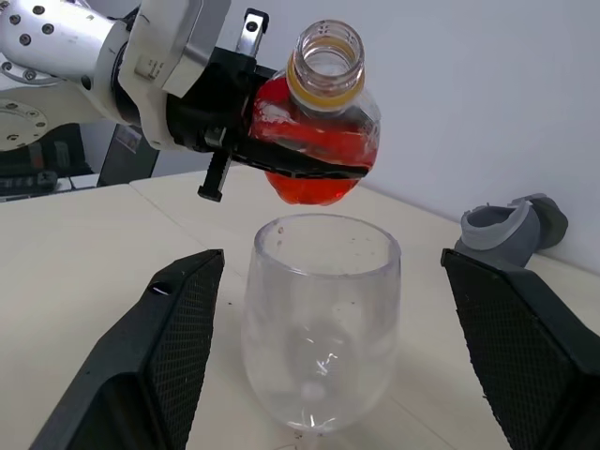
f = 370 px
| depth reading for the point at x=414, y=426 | 0.28 metres. |
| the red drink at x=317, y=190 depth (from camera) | 0.21 metres. |
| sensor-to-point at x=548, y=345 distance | 0.06 metres. |
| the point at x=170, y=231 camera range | 0.54 metres. |
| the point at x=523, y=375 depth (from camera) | 0.07 metres. |
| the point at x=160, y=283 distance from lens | 0.08 metres. |
